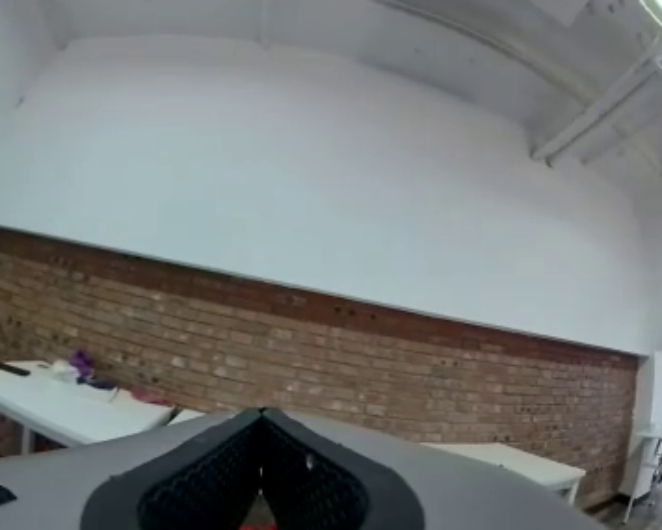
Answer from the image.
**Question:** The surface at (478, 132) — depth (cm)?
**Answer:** 187.1 cm

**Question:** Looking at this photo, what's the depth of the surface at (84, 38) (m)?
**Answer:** 1.338 m

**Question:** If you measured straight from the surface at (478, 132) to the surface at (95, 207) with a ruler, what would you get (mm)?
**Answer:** 2431 mm

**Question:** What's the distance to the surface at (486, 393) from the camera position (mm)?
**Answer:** 1503 mm

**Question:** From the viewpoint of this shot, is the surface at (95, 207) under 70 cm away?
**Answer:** no

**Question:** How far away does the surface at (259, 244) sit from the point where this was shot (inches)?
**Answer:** 49.2 in

